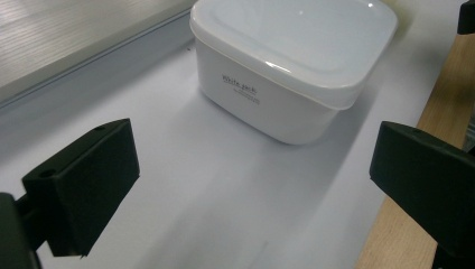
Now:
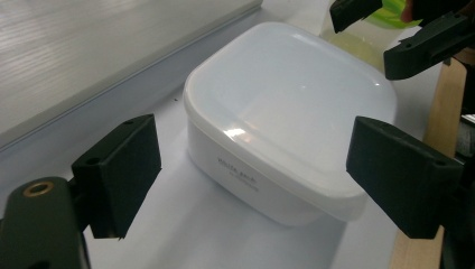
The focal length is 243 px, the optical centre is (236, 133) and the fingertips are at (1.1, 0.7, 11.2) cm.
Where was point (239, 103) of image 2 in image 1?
[238, 20]
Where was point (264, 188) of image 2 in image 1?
[264, 96]
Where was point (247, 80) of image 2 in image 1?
[246, 5]
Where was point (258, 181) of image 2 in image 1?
[257, 89]
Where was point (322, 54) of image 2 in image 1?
out of view
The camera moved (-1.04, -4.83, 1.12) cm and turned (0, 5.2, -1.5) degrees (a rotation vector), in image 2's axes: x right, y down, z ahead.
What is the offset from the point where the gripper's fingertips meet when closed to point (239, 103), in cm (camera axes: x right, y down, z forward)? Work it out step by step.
Same point in image 1: (238, 20)
Lens distortion: small
With the camera's turn undone = (238, 20) rotated by (0, -5.2, 1.5) degrees = (219, 19)
Shift in y = 19 - 103 = -84 px
Pixels from centre = 19 - 133 = -114 px
Depth = (focal length * move down - pixels from centre * move ahead) / shift = (243 * (-4.83) - (-114) * 1.12) / (-84) = (-1173.69 - (-127.68)) / (-84) = -1046.01 / (-84) = 12.5 cm
Right of the camera = (x - centre x) * depth / focal length = (239 - 236) * 12.5 / 243 = 0.2 cm
Down from the camera = (y - centre y) * depth / focal length = (103 - 133) * 12.5 / 243 = -1.5 cm
From the fingertips = (right, down, depth) - fingertips = (0.2, -1.5, 12.5) - (1.1, 0.7, 11.2) = (-0.9, -2.2, 1.3) cm
Between the fingers? no
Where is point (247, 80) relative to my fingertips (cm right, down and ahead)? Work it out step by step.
Same point in image 1: (246, 5)
Lens distortion: small
With the camera's turn undone = (246, 5) rotated by (0, -5.2, 1.5) degrees = (227, 5)
Shift in y = 5 - 80 = -75 px
Pixels from centre = 5 - 133 = -128 px
Depth = (focal length * move down - pixels from centre * move ahead) / shift = (243 * (-4.83) - (-128) * 1.12) / (-75) = (-1173.69 - (-143.36)) / (-75) = -1030.33 / (-75) = 13.7 cm
Right of the camera = (x - centre x) * depth / focal length = (247 - 236) * 13.7 / 243 = 0.6 cm
Down from the camera = (y - centre y) * depth / focal length = (80 - 133) * 13.7 / 243 = -3.0 cm
From the fingertips = (right, down, depth) - fingertips = (0.6, -3.0, 13.7) - (1.1, 0.7, 11.2) = (-0.5, -3.7, 2.5) cm
Between the fingers? no
